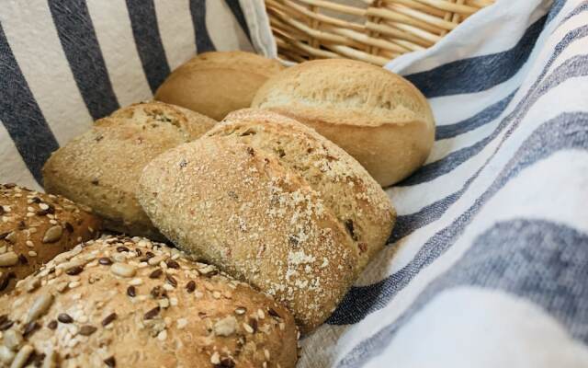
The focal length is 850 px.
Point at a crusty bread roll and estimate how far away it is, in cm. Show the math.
Location: (271, 209)
Edges: (152, 161), (376, 251)
Size in the image = sqrt((376 - 152)**2 + (251 - 161)**2) = 241 px
Real size ~ 9.5 cm
Depth = focal length * real size / size in the image = 850 * 9.5 / 241 = 33.5 cm
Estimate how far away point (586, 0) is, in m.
0.36
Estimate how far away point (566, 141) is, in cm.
27.8
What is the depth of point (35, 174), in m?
0.39
